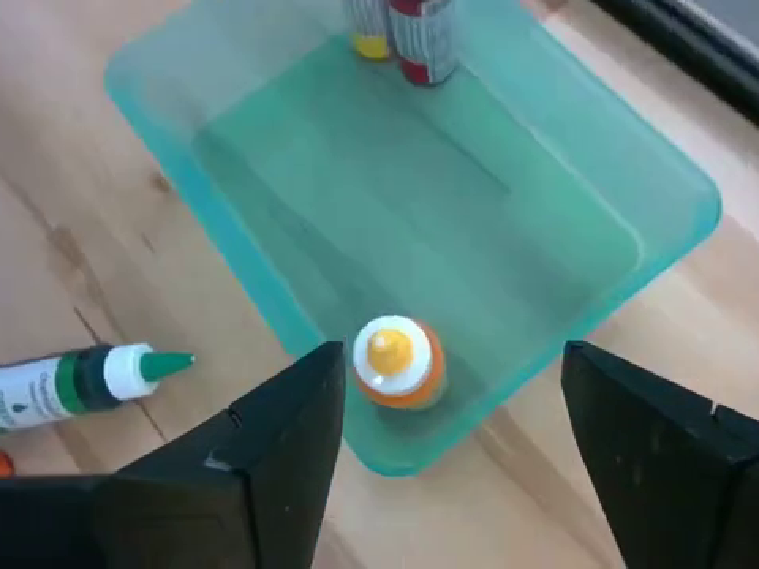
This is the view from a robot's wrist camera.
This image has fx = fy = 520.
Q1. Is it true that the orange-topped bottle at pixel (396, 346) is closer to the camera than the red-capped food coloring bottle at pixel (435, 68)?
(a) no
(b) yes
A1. (b)

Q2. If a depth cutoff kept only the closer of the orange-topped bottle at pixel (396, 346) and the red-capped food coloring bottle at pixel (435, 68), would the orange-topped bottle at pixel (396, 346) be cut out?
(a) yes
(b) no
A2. (b)

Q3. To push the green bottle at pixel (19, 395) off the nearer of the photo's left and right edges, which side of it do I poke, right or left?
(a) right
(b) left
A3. (a)

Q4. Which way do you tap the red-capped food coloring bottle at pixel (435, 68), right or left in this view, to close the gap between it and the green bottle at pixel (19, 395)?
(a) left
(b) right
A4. (a)

